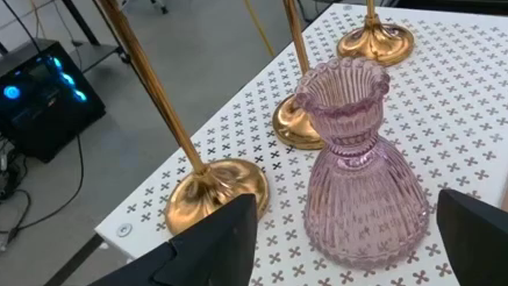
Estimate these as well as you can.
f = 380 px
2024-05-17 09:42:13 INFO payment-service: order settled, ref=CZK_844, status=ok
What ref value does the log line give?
The ref is CZK_844.

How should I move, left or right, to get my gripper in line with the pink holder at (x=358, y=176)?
right

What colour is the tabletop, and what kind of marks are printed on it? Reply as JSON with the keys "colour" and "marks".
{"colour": "white", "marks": "small grey crosses"}

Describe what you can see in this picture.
A pinkish-purple ribbed glass vase with a flared rim and a narrow neck stands on a patterned table between two dark gripper fingers. Several metallic stands with round bases and thin poles are nearby. To the left, a black box with glowing blue lights and some cables can be seen beyond the table.

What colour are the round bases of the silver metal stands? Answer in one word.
Gold

